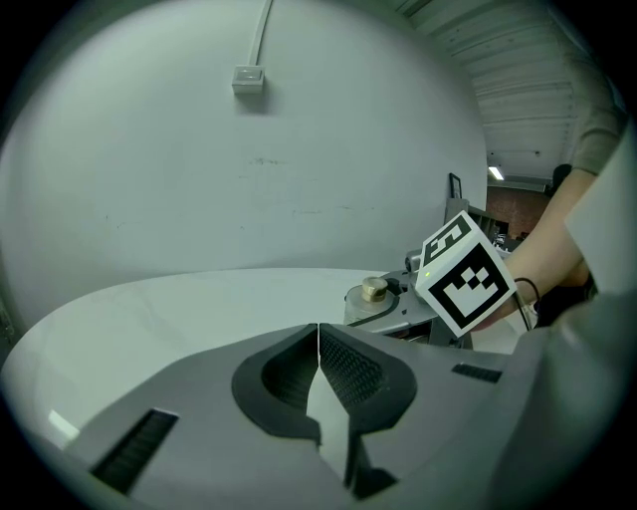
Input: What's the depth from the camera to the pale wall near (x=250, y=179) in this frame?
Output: 15 in, roughly.
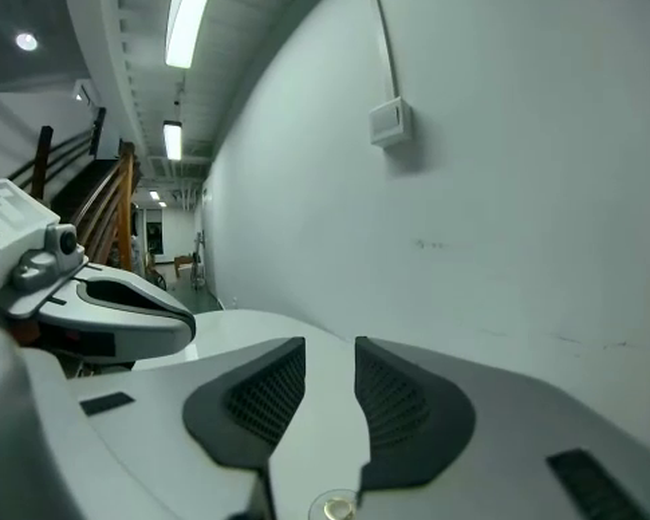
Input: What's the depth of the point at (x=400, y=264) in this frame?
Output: 17 in, roughly.
